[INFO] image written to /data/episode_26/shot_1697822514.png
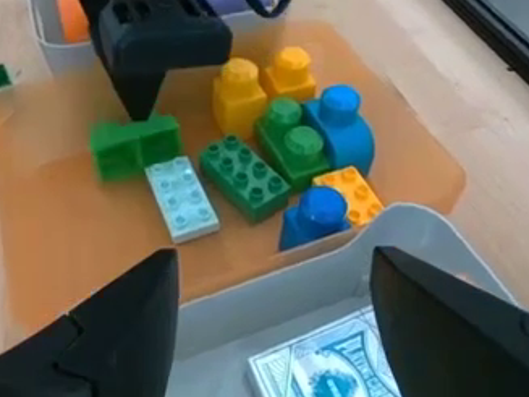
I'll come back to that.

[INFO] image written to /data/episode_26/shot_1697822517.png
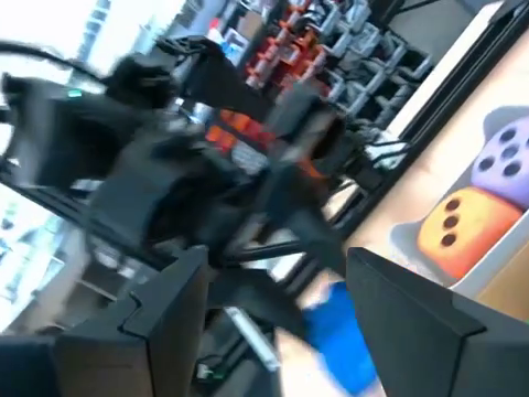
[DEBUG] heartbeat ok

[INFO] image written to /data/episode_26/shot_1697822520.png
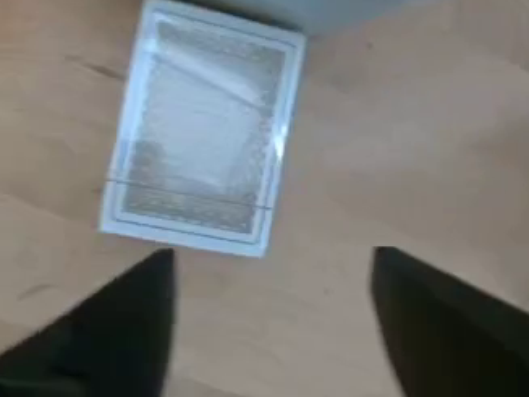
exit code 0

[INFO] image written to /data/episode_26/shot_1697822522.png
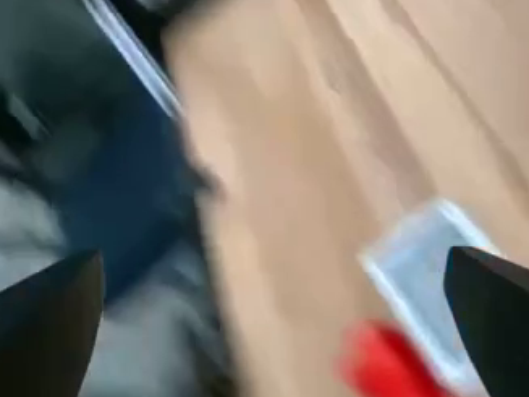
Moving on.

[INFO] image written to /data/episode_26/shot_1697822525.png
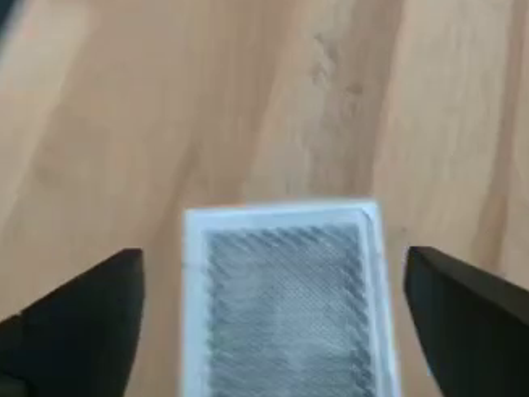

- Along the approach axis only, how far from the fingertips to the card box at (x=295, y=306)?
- 4.5 cm
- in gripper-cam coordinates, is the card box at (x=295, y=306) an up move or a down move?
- Down
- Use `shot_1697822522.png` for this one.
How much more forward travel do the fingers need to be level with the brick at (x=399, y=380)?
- 12.8 cm
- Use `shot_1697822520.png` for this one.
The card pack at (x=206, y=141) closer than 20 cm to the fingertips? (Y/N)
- Y
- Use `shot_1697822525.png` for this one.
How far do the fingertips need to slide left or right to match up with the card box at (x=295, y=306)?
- Right 1.2 cm
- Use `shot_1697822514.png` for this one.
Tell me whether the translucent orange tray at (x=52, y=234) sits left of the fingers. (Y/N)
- Y
